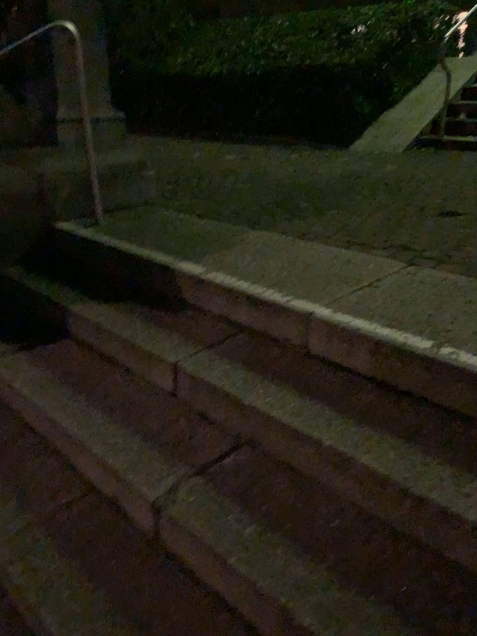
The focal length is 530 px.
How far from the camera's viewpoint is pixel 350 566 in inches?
44.9

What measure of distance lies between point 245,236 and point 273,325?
71cm

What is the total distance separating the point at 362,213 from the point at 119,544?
2.09 metres

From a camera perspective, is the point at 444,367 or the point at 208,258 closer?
the point at 444,367

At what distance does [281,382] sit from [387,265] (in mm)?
735

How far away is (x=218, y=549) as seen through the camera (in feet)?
4.10

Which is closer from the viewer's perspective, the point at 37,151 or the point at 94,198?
the point at 37,151

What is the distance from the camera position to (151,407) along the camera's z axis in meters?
1.67

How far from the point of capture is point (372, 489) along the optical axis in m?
1.25

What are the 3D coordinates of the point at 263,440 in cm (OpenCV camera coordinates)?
(7, 36, 147)

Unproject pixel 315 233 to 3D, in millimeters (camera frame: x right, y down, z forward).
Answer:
(372, -369, 2508)

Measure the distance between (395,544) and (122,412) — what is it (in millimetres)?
928

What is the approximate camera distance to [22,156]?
268 cm

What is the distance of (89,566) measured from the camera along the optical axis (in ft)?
4.41

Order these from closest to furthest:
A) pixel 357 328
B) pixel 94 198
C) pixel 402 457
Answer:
1. pixel 402 457
2. pixel 357 328
3. pixel 94 198

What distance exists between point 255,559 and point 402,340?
706mm

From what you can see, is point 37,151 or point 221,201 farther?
point 221,201

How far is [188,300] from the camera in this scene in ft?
6.61

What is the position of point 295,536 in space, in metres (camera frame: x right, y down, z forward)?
(0.14, 0.53, 1.23)

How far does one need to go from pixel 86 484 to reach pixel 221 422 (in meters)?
0.46

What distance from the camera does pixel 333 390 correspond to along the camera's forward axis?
1.50 meters

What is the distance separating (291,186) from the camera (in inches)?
137

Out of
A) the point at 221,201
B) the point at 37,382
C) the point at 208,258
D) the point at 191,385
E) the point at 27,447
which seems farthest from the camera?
the point at 221,201
